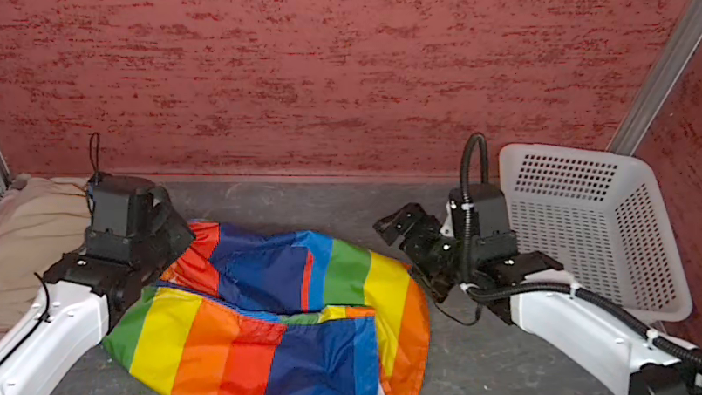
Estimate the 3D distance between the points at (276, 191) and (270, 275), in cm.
29.6
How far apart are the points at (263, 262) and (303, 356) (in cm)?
15.4
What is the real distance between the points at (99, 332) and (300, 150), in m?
0.706
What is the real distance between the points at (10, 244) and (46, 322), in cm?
55.7
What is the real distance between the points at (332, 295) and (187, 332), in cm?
24.6
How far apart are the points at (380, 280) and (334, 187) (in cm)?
29.4
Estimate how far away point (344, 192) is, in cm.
124.5
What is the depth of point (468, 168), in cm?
73.1
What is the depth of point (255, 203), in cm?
122.5
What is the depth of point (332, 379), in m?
0.950
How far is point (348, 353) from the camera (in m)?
0.967
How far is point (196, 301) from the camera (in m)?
0.918
